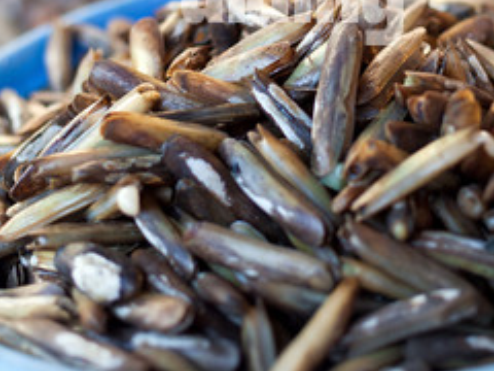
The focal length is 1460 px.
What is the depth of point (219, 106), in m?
0.543
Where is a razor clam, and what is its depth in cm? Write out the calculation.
Position in the image: (336, 99)
Edge pixels: (324, 176), (348, 25)
Size in the image = √((348 − 324)² + (176 − 25)²) = 153 px
Actual size ≈ 5.5 cm
Depth = focal length × actual size / size in the image = 1460 × 5.5 / 153 = 52.5 cm
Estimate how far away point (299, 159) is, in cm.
52.3
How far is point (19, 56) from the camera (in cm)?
68.8
